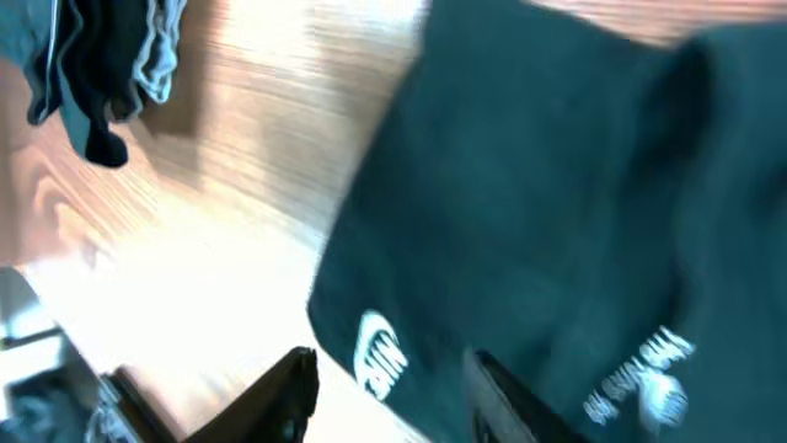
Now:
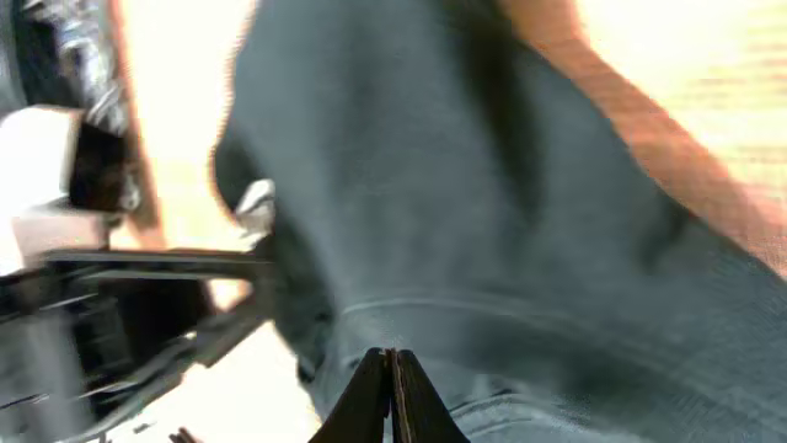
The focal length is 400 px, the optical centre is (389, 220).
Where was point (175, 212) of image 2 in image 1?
[233, 128]
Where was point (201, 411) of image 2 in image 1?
[166, 362]
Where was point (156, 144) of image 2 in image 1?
[238, 36]
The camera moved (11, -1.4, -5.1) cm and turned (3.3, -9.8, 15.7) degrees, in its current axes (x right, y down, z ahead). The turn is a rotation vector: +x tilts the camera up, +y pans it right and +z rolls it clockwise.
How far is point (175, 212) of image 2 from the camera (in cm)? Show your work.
Same point in image 1: (233, 128)
Lens distortion: small
Corrected for the turn = (233, 128) rotated by (-3.3, 9.8, -15.7) degrees = (293, 190)
Disparity in x = 293 - 175 = 118 px
Pixels from centre = 293 - 389 = -96 px
Depth = (focal length · move right - pixels from centre · move ahead) / disparity = (400 · 11 - (-96) · (-5.1)) / 118 = (4400 - 489.6) / 118 = 3910.4 / 118 = 33.1 cm
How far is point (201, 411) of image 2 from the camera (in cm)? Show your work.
Same point in image 1: (166, 362)
Lens distortion: small
Corrected for the turn = (166, 362) rotated by (-3.3, 9.8, -15.7) degrees = (290, 422)
Disparity in x = 290 - 201 = 89 px
Pixels from centre = 290 - 389 = -99 px
Depth = (focal length · move right - pixels from centre · move ahead) / disparity = (400 · 11 - (-99) · (-5.1)) / 89 = (4400 - 504.9) / 89 = 3895.1 / 89 = 43.8 cm
